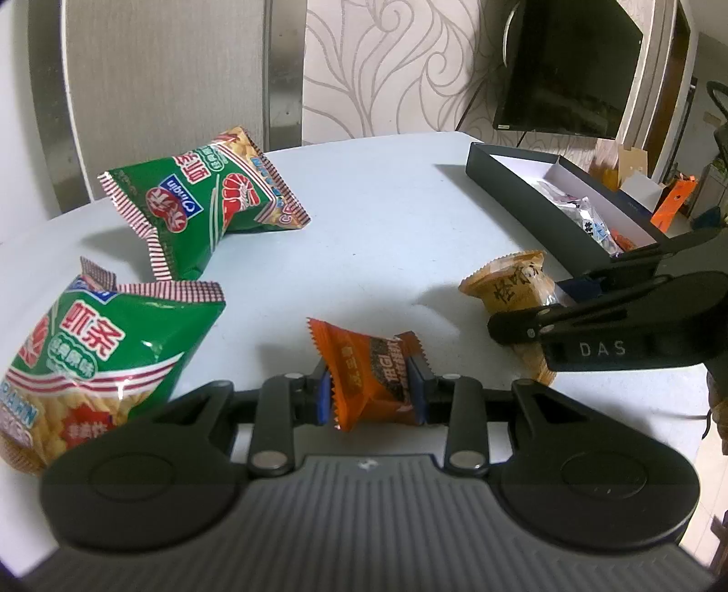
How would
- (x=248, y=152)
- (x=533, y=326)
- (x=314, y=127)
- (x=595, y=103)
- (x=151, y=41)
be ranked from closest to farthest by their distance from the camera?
(x=533, y=326)
(x=248, y=152)
(x=151, y=41)
(x=314, y=127)
(x=595, y=103)

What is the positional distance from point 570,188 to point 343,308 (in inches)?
15.61

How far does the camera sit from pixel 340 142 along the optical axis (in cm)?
44.3

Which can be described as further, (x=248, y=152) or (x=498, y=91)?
(x=498, y=91)

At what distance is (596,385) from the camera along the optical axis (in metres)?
0.178

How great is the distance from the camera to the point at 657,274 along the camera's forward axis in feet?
0.388

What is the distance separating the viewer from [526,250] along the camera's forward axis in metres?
0.288

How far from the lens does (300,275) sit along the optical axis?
0.755ft

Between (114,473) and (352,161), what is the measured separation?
1.299 ft

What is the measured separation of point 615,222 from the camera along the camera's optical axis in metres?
0.350

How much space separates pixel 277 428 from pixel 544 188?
0.459m

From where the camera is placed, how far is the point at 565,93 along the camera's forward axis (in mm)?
724

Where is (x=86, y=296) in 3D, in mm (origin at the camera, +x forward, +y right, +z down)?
(110, -125, 7)

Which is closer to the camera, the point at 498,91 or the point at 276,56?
the point at 276,56

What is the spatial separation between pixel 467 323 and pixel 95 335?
0.204 m

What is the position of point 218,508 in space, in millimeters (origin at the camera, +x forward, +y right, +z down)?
(44, -26, 39)

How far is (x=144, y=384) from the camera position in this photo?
4.25 inches

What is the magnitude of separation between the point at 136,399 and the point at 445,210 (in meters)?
0.300

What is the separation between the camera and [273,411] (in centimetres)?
7.9

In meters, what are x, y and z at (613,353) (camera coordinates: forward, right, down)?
(0.095, 0.086, 0.026)

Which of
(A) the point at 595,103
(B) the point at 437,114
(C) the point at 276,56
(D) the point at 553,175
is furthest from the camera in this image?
(A) the point at 595,103

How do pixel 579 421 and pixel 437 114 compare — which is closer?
pixel 579 421

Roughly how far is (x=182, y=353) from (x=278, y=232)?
153mm
